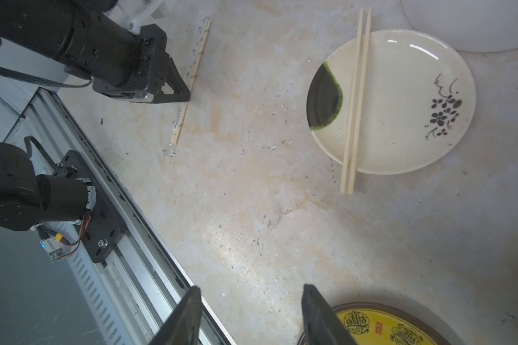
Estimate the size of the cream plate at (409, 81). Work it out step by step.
True size ~ 15.4 cm
Edge pixels: (341, 168), (437, 39)
Size in pixels = sqrt((437 - 341)**2 + (168 - 39)**2) = 161 px
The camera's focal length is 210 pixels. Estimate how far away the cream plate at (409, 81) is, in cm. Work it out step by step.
Depth = focal length * true size / size in pixels = 210 * 15.4 / 161 = 20.1 cm
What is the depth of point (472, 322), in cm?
17.4
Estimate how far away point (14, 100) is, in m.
0.425
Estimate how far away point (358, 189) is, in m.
0.220
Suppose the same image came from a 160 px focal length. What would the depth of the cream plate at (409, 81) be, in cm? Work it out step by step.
Depth = focal length * true size / size in pixels = 160 * 15.4 / 161 = 15.3 cm
